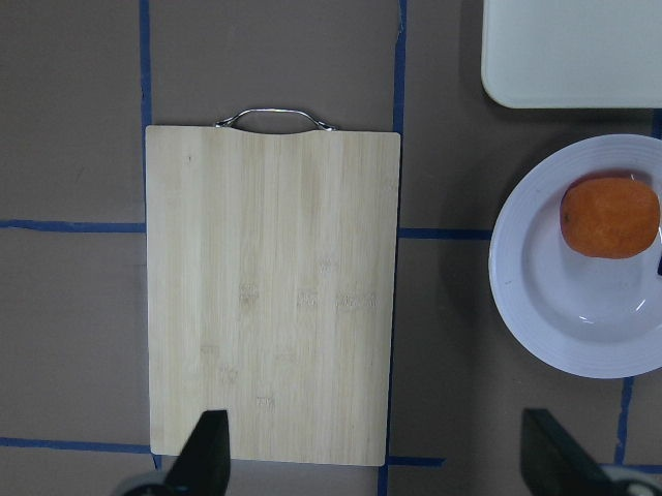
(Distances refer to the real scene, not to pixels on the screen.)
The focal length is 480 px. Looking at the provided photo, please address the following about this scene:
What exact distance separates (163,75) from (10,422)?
15.77 inches

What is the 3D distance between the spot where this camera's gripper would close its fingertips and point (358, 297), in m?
0.309

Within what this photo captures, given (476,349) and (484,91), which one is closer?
(484,91)

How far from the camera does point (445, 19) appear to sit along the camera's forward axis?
437mm

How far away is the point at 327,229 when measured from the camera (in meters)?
0.461

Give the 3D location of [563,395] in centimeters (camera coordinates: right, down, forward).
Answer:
(23.0, 15.0, 48.2)

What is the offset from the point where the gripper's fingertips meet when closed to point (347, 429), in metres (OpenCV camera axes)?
(0.000, 0.127, 0.326)

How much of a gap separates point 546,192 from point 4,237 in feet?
1.732

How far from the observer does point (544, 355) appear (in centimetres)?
44.9

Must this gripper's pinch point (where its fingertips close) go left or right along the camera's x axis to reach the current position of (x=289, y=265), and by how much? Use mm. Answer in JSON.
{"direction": "left", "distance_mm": 57}

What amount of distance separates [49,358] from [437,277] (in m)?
0.409

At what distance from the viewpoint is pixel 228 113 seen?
456 millimetres

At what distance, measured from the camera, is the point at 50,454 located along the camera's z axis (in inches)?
20.19

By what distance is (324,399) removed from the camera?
0.483m

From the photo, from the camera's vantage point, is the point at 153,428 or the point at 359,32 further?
the point at 153,428

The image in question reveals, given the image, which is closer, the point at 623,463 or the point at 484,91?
the point at 484,91

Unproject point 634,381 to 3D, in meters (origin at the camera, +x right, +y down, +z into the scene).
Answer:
(0.300, 0.135, 0.478)

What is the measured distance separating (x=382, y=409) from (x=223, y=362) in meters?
0.167

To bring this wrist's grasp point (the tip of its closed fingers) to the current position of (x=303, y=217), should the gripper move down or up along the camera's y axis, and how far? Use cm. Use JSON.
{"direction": "up", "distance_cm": 8.7}

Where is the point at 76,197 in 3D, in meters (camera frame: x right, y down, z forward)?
(-0.257, -0.049, 0.473)

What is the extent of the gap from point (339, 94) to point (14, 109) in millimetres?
317

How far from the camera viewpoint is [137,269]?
1.575 ft

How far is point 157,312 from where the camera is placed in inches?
18.83

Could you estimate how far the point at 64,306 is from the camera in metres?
0.489

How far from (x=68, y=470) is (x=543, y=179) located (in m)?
0.568
